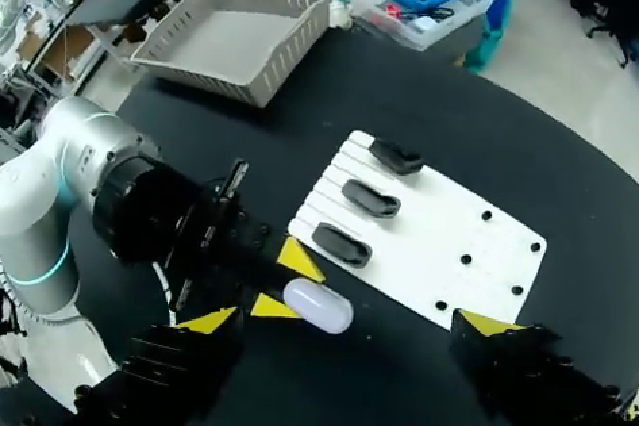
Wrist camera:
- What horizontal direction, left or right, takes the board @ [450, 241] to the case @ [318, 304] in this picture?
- left
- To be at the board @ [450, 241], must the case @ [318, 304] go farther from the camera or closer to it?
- farther
